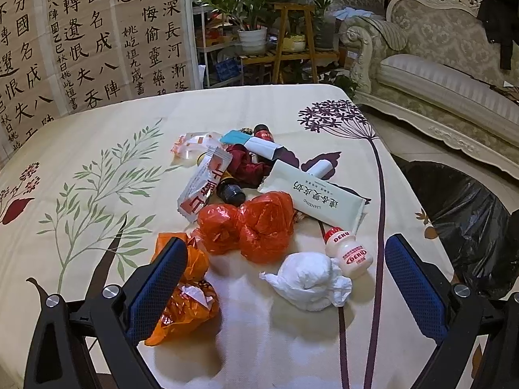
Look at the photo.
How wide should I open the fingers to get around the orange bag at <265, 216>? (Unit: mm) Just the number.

39

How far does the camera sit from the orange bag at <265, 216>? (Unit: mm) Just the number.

163

